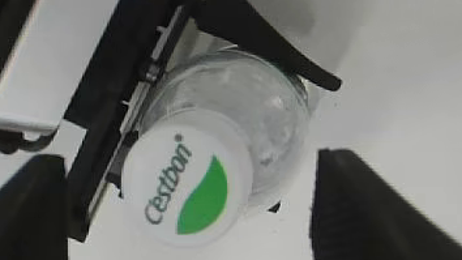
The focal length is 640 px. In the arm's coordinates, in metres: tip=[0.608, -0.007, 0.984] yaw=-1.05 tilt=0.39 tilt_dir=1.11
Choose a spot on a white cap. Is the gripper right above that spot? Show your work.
White cap: pixel (188, 170)
Spot straight below the gripper: (211, 170)
Offset right in the image ≈ -0.006 m
Offset up in the image ≈ 0.000 m
Image right, in the arm's axes = (cos(yaw), sin(yaw)) = (cos(-1.05), sin(-1.05)) = (0.498, -0.867)
Image up, in the arm's axes = (-sin(yaw), cos(yaw)) = (0.867, 0.498)
Move = offset right · image right + offset up · image up = -0.006 · (0.498, -0.867) + 0.000 · (0.867, 0.498) = (-0.003, 0.005) m
New position = tip + move = (0.608, -0.007) + (-0.003, 0.005) = (0.605, -0.002) m
Distance to move = √((-0.003)² + 0.005²) = 0.006 m
Lined up (within 0.02 m)? 0.006 < 0.02, so yes
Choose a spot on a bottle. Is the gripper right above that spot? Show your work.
Bottle: pixel (223, 127)
Spot straight below the gripper: (211, 170)
Offset right in the image ≈ 0.001 m
Offset up in the image ≈ 0.008 m
Image right, in the arm's axes = (cos(yaw), sin(yaw)) = (cos(-1.05), sin(-1.05)) = (0.498, -0.867)
Image up, in the arm's axes = (-sin(yaw), cos(yaw)) = (0.867, 0.498)
Move = offset right · image right + offset up · image up = 0.001 · (0.498, -0.867) + 0.008 · (0.867, 0.498) = (0.007, 0.003) m
New position = tip + move = (0.608, -0.007) + (0.007, 0.003) = (0.615, -0.004) m
Distance to move = √(0.007² + 0.003²) = 0.008 m
Lined up (within 0.02 m)? 0.008 < 0.02, so yes
